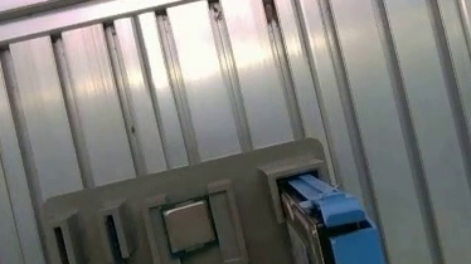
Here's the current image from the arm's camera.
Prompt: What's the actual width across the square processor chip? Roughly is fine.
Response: 3 centimeters

